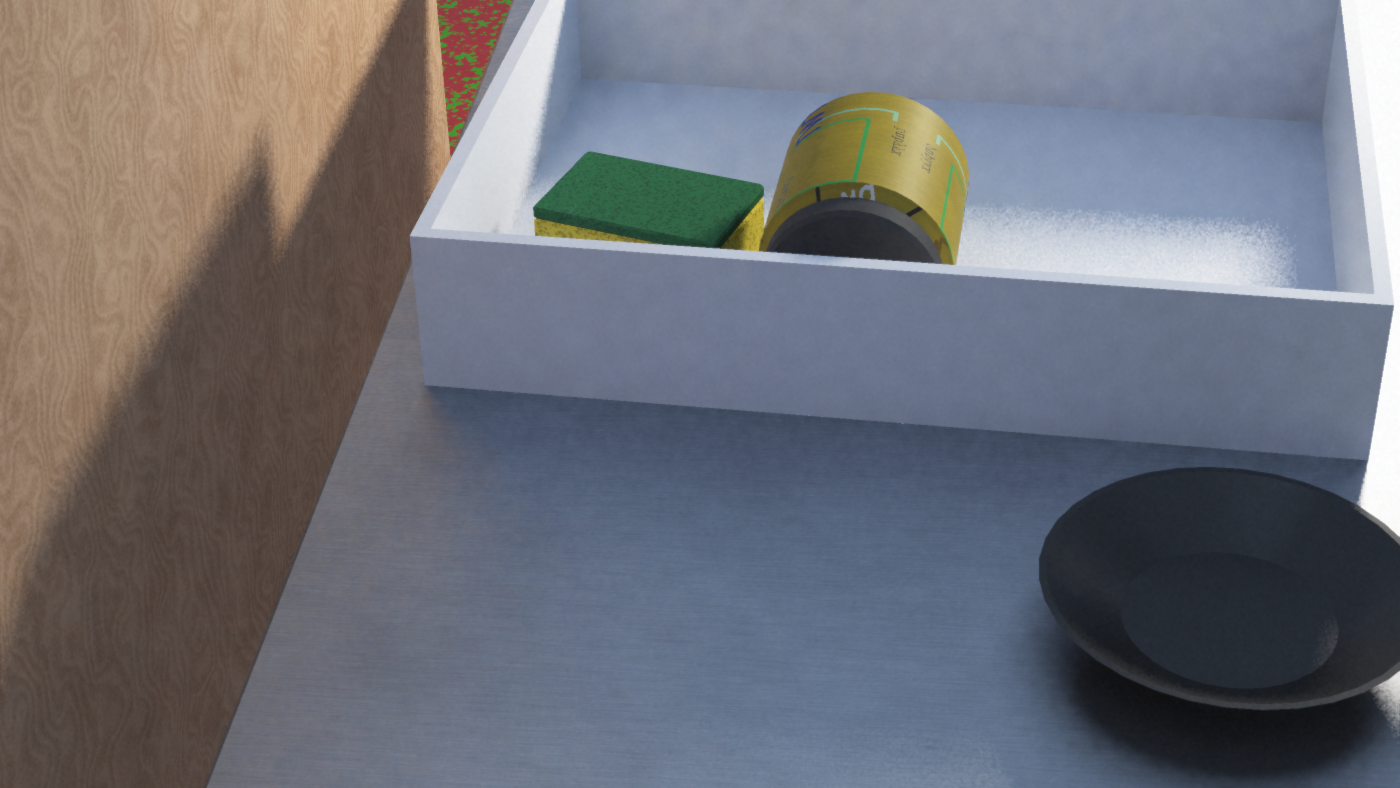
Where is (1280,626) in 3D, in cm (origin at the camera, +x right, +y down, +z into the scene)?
(21.6, 8.6, 89.4)

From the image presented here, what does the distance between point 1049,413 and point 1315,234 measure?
212mm

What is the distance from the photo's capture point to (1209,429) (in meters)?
0.992

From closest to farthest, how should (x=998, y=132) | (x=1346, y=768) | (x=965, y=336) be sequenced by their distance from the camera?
(x=1346, y=768), (x=965, y=336), (x=998, y=132)

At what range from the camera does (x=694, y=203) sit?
109.9 cm

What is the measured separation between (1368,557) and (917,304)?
0.671 ft

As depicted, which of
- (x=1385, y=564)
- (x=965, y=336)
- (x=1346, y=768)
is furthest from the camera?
(x=965, y=336)

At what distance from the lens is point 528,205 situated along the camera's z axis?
1171 mm

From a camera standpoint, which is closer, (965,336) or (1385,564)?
(1385,564)

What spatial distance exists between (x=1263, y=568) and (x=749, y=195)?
308 mm

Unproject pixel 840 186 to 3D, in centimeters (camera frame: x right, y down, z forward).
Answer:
(5.9, -8.7, 101.1)

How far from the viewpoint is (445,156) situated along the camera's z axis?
1654mm

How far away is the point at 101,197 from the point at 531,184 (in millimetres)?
264

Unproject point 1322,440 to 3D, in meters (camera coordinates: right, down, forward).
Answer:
(0.255, 0.019, 0.985)

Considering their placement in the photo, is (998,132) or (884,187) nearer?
(884,187)

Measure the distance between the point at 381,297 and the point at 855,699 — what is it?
681 mm

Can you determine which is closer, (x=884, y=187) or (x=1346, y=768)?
(x=1346, y=768)

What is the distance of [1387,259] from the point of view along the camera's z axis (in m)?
0.974

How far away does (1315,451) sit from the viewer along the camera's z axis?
98.9 cm

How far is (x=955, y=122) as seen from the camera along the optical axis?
4.045ft

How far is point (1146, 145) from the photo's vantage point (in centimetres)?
120.8

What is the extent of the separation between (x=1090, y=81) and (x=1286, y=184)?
4.74 inches

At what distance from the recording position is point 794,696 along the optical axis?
87.4 centimetres
